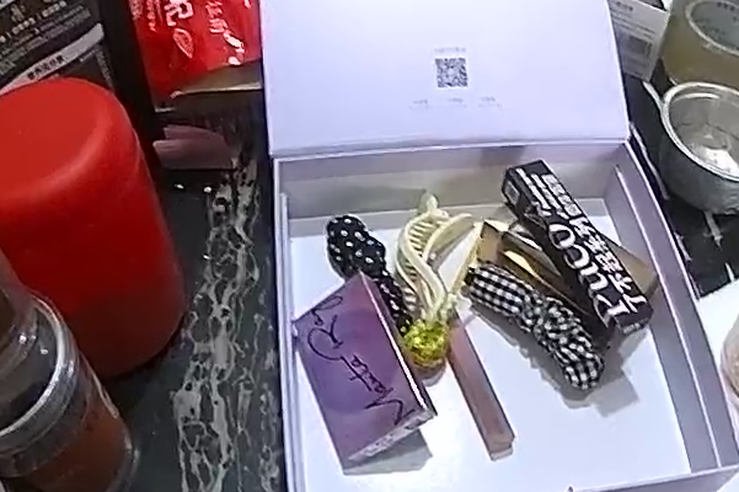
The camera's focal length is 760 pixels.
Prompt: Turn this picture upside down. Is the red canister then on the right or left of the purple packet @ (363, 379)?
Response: right

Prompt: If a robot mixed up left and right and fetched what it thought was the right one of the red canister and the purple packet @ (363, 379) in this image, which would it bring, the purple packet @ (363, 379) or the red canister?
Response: the red canister

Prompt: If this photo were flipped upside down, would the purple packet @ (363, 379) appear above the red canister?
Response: yes

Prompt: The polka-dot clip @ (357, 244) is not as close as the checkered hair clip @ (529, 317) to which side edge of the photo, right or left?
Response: right

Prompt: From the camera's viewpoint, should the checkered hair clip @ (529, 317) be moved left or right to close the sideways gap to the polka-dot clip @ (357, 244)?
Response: left

